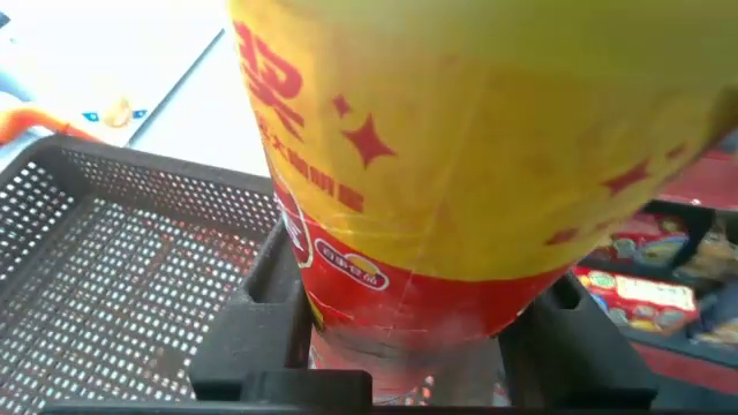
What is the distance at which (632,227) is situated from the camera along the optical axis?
0.599m

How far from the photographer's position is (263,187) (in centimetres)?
36.4

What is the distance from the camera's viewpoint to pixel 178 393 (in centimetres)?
34.4
